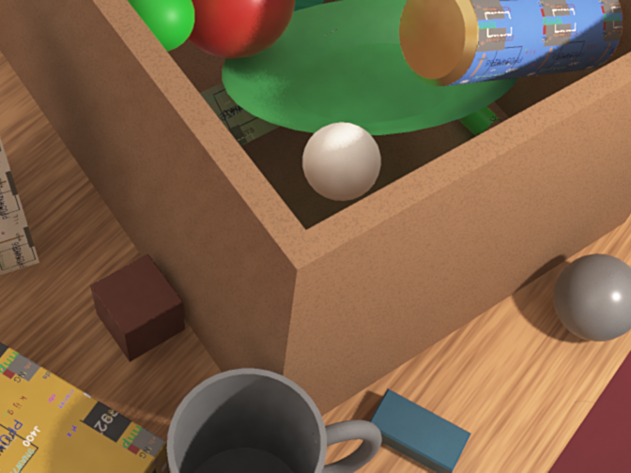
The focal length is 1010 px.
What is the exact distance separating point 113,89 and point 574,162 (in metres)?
0.245

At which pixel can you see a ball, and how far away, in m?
(598,297), 0.615 m

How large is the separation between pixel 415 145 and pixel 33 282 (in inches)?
11.02

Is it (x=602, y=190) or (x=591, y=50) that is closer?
(x=591, y=50)

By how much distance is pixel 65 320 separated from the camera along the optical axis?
0.635 meters

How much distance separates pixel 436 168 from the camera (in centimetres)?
44.8

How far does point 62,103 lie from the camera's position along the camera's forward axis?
64.7cm

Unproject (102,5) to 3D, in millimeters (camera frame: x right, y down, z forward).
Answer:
(-101, -110, 481)

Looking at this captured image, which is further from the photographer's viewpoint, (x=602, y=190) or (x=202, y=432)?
(x=602, y=190)

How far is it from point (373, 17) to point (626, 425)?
45.89 inches

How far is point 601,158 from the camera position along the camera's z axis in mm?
553

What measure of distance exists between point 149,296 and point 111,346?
0.049m

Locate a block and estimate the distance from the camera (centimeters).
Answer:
[419,433], 60.0 centimeters

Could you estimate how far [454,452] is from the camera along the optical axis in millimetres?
595

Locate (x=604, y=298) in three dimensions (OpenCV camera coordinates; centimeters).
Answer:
(17.8, 3.9, 61.4)

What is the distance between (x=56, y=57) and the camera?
60.0cm

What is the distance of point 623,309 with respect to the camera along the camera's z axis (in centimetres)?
61.5

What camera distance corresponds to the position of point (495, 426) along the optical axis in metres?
0.621
